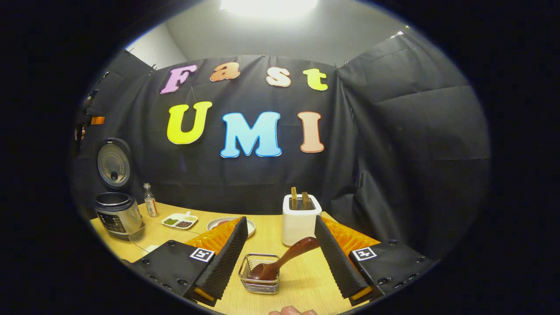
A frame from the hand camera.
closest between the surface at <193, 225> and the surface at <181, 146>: The surface at <193, 225>
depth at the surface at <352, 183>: 85.2 centimetres
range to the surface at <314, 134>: 89.3 centimetres
